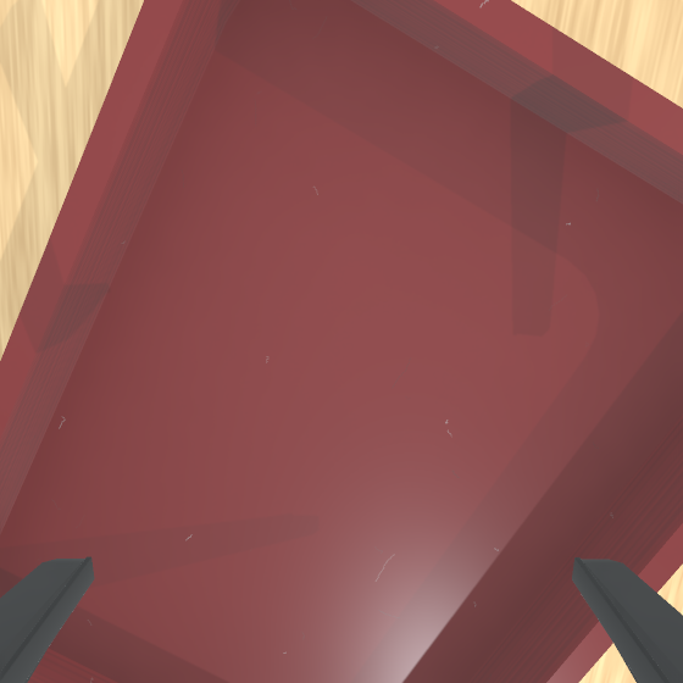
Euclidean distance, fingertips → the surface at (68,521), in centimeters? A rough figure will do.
The surface at (68,521) is 7 cm away.
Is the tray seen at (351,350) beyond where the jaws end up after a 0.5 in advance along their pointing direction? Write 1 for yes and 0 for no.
1
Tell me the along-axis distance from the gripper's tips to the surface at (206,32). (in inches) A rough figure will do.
Roughly 1 in ahead of the tips.
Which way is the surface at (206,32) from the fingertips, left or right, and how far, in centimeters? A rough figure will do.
About 2 cm to the left, I think.
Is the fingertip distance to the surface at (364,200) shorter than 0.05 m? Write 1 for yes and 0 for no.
0
